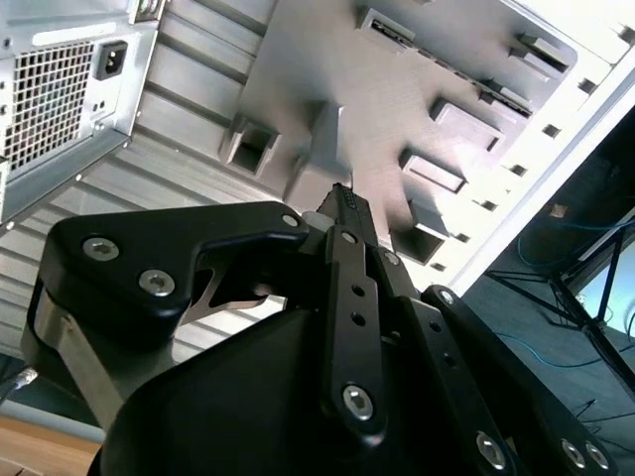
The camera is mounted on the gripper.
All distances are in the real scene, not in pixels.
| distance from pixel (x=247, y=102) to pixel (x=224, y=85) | 0.023 metres |
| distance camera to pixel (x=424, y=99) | 0.308 metres |
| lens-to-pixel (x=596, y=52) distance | 0.290 metres |
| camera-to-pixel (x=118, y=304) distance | 0.070 metres |
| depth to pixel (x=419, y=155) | 0.331 metres |
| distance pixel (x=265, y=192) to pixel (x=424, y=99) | 0.159 metres |
